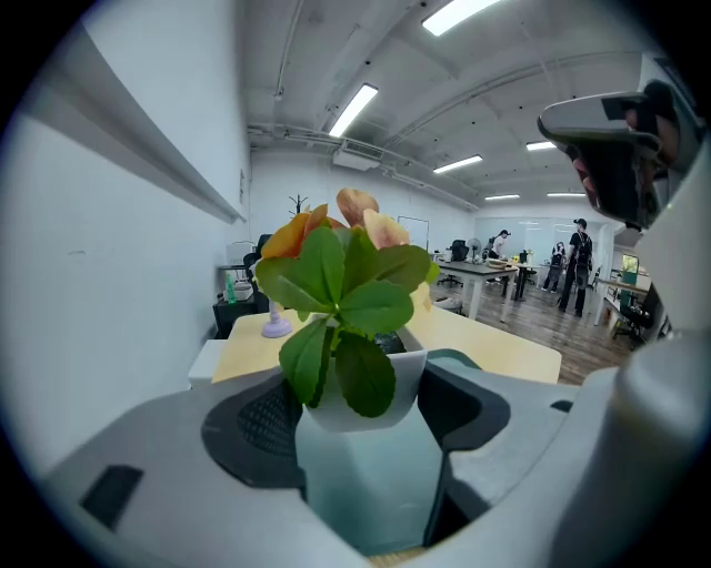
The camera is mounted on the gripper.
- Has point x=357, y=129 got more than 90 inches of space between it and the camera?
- Yes
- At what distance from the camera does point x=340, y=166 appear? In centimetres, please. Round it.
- About 369 centimetres
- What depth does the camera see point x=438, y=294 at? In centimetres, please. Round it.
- About 340 centimetres
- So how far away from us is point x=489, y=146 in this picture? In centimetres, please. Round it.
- About 297 centimetres
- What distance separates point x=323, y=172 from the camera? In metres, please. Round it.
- About 3.56 metres
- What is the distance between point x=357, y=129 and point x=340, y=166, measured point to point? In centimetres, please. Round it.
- About 102 centimetres
